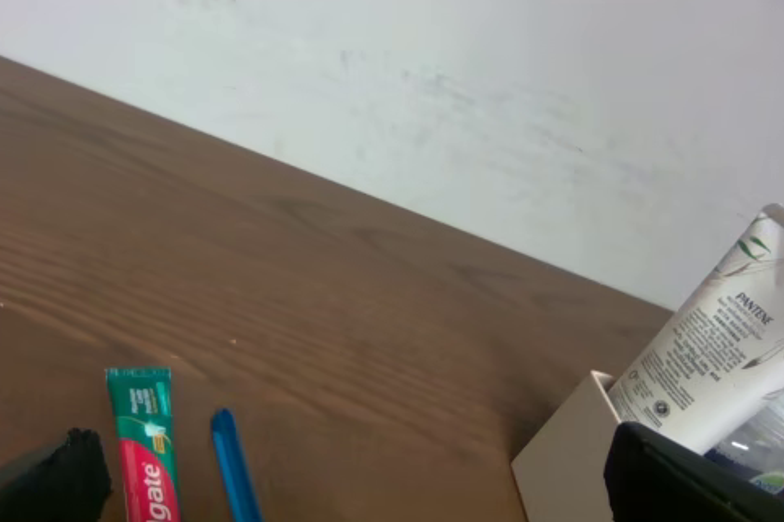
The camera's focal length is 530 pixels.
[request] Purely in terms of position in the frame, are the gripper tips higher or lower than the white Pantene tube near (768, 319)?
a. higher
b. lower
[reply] b
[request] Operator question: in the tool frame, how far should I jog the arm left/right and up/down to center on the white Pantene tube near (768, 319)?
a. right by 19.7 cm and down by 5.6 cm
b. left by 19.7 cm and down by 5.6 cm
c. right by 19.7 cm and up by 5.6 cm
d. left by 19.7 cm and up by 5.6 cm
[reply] a
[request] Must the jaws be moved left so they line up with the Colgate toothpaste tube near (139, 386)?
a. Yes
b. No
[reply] a
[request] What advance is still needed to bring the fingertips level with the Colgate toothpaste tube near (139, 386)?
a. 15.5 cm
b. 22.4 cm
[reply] a
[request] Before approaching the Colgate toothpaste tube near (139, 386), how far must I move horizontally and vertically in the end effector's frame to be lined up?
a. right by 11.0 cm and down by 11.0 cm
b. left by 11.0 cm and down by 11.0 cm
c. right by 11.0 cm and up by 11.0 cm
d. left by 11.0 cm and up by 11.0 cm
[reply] b
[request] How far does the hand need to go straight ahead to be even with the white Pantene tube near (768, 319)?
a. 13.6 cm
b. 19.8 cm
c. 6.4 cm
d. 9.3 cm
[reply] a
